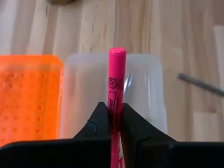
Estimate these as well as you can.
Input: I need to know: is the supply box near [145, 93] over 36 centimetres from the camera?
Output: No
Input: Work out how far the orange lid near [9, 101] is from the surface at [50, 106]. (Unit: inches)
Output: 2.5 inches
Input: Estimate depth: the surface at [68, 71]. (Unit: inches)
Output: 9.0 inches
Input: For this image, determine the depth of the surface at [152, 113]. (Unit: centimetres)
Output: 22.7 centimetres
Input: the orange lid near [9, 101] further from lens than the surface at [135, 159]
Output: Yes
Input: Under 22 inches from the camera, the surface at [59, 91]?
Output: Yes
